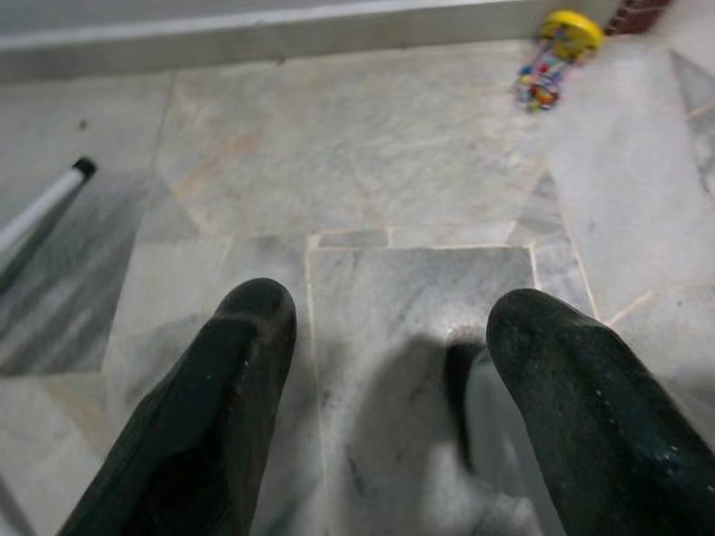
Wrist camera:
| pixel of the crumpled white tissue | not visible |
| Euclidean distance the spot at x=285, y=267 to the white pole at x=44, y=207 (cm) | 37.4 |
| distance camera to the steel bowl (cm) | not in this picture |
